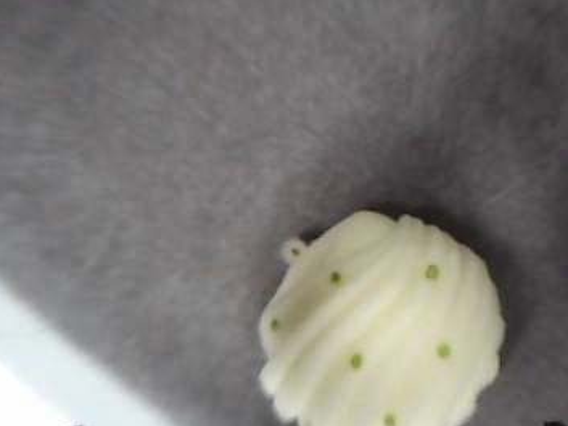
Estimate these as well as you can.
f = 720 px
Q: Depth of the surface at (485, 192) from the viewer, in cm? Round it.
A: 17 cm.
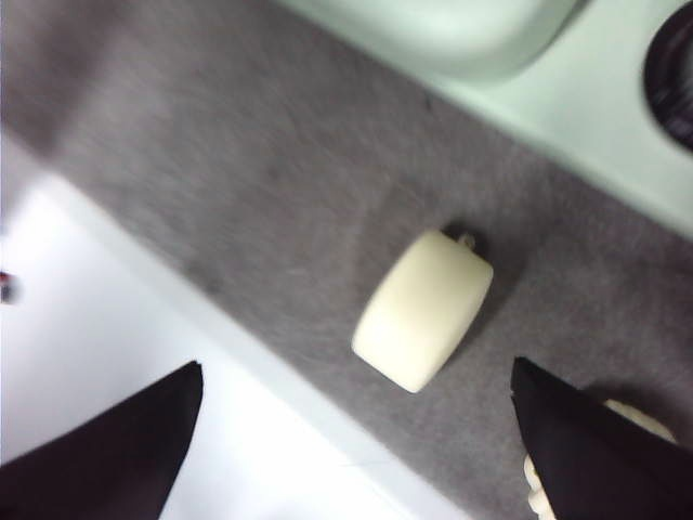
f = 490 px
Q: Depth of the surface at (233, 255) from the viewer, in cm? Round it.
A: 25 cm.
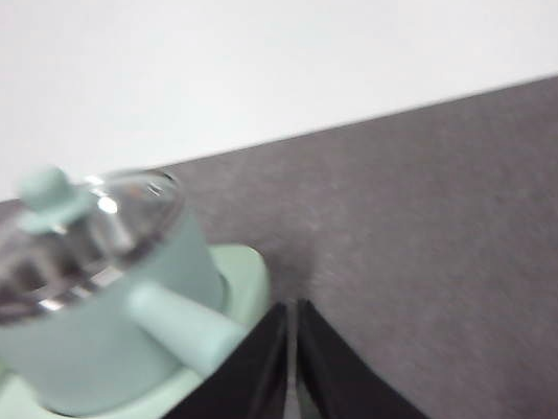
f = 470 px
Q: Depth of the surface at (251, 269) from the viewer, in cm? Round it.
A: 38 cm.
